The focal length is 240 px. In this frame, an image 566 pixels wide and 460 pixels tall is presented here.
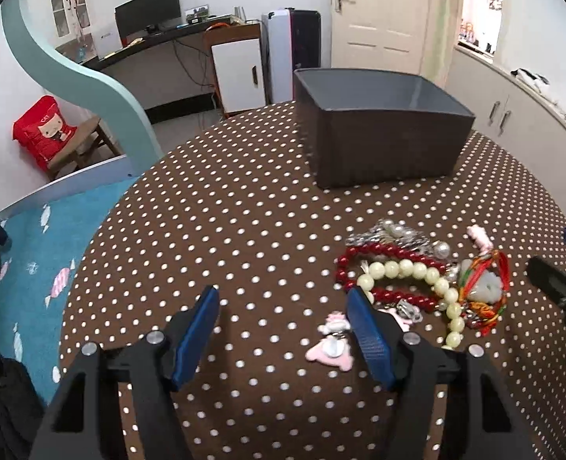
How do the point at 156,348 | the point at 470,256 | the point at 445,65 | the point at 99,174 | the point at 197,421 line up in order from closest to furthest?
1. the point at 156,348
2. the point at 197,421
3. the point at 470,256
4. the point at 99,174
5. the point at 445,65

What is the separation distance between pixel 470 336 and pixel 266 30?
1.62 metres

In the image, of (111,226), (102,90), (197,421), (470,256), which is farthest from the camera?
(102,90)

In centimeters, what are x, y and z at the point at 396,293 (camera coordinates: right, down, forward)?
(6.6, 3.8, 12.8)

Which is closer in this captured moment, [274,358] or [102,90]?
[274,358]

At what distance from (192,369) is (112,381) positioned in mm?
31

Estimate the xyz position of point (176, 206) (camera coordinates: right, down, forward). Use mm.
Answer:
(-88, -19, 186)

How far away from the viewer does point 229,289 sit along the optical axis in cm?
14.2

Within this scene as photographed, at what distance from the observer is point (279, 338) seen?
12.3cm

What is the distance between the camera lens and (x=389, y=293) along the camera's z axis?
128 millimetres

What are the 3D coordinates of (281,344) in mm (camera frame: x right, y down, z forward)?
(-1, 62, 121)

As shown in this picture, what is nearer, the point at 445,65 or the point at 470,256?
the point at 470,256

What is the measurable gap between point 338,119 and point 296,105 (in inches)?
3.29

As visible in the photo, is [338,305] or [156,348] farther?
[338,305]

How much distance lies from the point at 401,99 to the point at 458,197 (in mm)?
125

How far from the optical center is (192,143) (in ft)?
0.79

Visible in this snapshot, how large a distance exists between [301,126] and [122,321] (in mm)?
210

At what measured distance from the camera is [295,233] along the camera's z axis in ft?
0.54

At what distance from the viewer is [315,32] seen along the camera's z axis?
3.629 feet

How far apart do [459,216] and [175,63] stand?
7.162 feet

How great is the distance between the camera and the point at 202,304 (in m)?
0.10

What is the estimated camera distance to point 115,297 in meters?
0.14

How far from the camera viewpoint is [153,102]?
1.76 m
